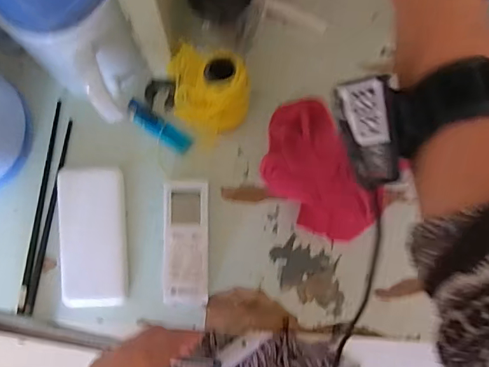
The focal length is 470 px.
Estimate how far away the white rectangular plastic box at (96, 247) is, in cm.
48.5
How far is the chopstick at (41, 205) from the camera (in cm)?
49.1
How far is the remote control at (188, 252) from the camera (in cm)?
47.3
